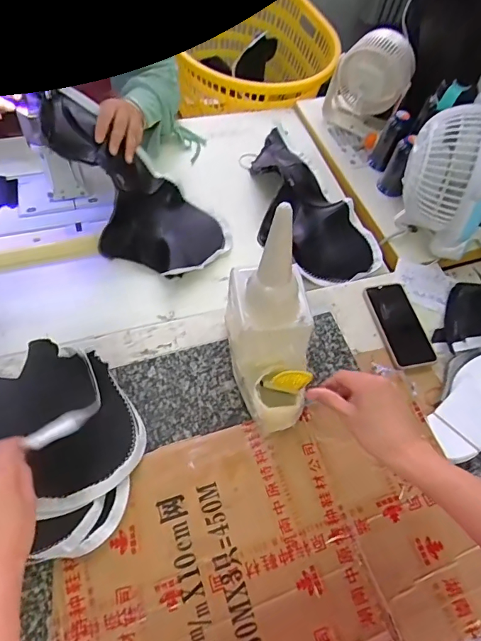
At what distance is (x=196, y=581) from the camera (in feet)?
1.682

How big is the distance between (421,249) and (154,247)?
0.508m

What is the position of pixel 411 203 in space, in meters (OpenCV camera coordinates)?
(0.299, -0.205, 0.767)

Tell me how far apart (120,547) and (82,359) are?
0.761 ft

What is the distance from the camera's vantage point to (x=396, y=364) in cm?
69.9

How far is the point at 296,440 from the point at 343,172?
1.993 ft

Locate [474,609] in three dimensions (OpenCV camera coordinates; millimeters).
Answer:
(277, 342, 517)

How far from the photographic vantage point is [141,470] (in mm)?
570

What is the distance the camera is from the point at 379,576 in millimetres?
538

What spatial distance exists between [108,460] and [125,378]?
0.129 metres

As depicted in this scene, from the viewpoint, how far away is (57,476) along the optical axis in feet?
1.741

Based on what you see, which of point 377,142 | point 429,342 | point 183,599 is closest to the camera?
point 183,599

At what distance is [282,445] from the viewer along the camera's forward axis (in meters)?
0.601

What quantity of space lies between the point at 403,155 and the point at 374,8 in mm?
1622

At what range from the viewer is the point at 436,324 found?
0.748 metres

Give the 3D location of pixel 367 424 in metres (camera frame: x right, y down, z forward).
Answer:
(0.141, 0.115, 0.485)

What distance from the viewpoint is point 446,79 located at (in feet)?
2.561

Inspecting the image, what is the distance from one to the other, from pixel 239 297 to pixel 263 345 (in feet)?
0.240

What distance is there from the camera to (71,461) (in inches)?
21.20

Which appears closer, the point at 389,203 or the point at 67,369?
the point at 67,369

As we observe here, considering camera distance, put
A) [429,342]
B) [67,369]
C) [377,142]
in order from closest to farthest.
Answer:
[67,369], [429,342], [377,142]

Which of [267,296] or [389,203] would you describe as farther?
[389,203]
